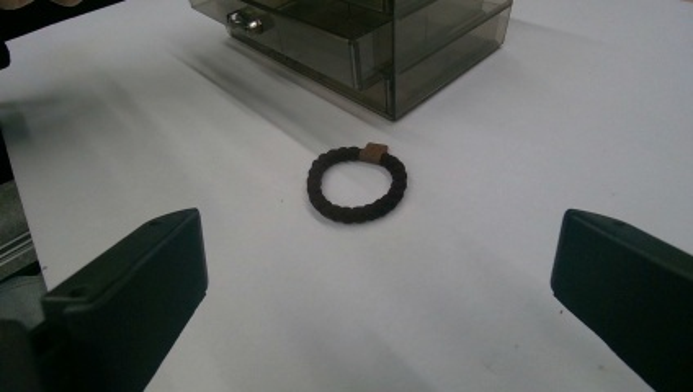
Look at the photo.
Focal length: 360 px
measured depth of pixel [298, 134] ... 0.251 m
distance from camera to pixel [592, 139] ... 0.216 m
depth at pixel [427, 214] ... 0.193 m
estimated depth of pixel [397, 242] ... 0.183 m
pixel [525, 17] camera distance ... 0.326 m
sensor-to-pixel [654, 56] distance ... 0.265 m
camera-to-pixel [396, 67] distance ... 0.216 m
